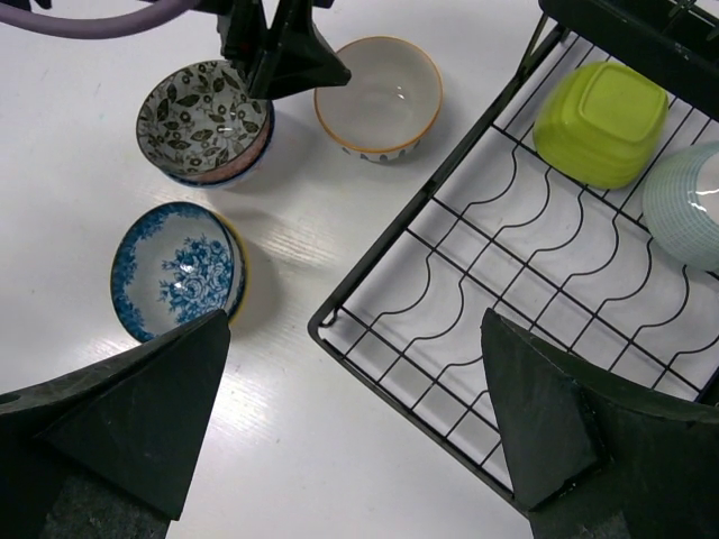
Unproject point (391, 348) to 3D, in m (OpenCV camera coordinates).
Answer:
(0.020, 0.071, 0.384)

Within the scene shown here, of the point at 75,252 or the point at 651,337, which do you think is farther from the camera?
the point at 75,252

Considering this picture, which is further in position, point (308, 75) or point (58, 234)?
point (58, 234)

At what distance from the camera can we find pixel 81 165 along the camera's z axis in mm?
450

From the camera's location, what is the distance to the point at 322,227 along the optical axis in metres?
0.422

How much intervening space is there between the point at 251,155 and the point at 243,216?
8.0 cm

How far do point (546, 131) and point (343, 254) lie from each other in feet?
0.686

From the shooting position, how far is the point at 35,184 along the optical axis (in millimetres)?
450

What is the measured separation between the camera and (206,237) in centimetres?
39.1

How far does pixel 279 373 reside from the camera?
40.1 centimetres

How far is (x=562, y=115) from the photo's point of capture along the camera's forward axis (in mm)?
362

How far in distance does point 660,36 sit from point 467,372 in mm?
269

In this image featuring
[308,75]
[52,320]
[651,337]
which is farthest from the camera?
[52,320]

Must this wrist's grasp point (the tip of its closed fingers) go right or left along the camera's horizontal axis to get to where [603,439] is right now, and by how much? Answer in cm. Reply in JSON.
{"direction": "right", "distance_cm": 4.4}

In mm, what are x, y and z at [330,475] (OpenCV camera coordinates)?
(-32, 182, 383)

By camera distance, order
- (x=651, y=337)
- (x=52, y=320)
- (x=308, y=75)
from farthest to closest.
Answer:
(x=52, y=320)
(x=651, y=337)
(x=308, y=75)

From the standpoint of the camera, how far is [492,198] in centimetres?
40.7

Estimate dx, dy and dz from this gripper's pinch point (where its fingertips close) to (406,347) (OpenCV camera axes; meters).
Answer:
(0.038, 0.050, 0.229)

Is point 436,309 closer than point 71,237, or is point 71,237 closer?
point 436,309

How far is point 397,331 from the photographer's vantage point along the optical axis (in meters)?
0.386

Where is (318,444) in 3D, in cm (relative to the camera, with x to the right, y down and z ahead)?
(-4.4, 15.6, 38.9)

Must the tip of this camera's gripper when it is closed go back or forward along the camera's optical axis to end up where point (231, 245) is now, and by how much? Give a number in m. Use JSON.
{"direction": "forward", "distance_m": 0.189}

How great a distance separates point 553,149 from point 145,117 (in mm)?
357

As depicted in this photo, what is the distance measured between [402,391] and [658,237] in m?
0.252

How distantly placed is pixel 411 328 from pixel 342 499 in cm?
16.0

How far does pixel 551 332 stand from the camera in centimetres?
37.1

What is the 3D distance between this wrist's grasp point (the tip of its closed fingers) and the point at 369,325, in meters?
0.248
